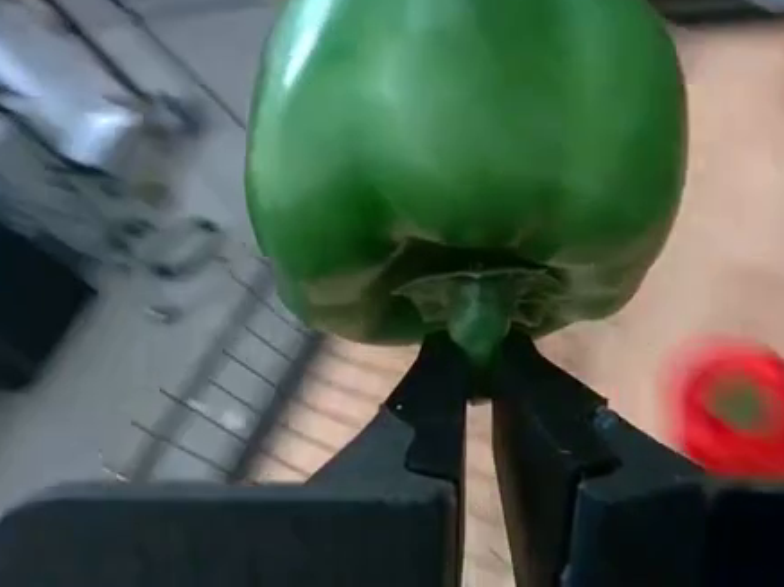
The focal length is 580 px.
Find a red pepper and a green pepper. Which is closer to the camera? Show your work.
Red pepper: at (743, 413), depth ≈ 29.9 cm
Green pepper: at (467, 137), depth ≈ 8.1 cm
Comparison: 8.1 < 29.9
Answer: green pepper
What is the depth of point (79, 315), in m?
2.27
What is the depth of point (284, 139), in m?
0.09
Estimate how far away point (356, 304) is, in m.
0.10
